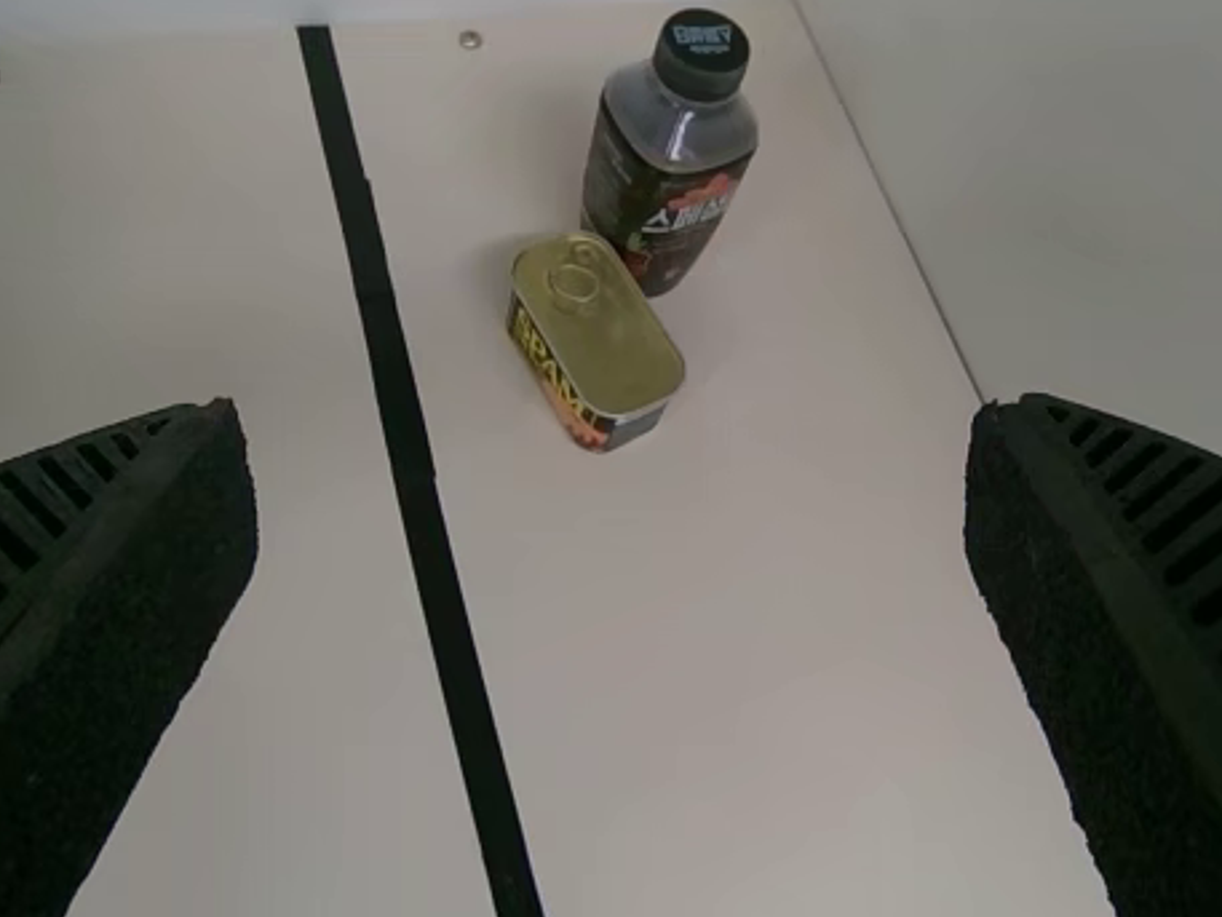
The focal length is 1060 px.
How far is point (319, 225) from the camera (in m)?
0.550
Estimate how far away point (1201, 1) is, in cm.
42.4
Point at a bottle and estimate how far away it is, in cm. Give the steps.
Position in the image: (675, 126)
Edge pixels: (600, 112), (738, 182)
Size in the image = √((738 - 600)² + (182 - 112)²) = 155 px
Real size ≈ 7.1 cm
Distance = focal length · real size / size in the image = 1060 · 7.1 / 155 = 48.6 cm
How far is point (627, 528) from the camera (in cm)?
50.7
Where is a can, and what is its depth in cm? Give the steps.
Position in the image: (597, 348)
Edge pixels: (536, 370), (648, 303)
Size in the image = √((648 - 536)² + (370 - 303)²) = 131 px
Real size ≈ 6.3 cm
Distance = focal length · real size / size in the image = 1060 · 6.3 / 131 = 51.0 cm
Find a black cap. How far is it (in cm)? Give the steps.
Position in the image: (704, 46)
Edge pixels: (659, 42), (743, 70)
Size in the image = √((743 - 659)² + (70 - 42)²) = 89 px
Real size ≈ 3.7 cm
Distance = focal length · real size / size in the image = 1060 · 3.7 / 89 = 44.1 cm
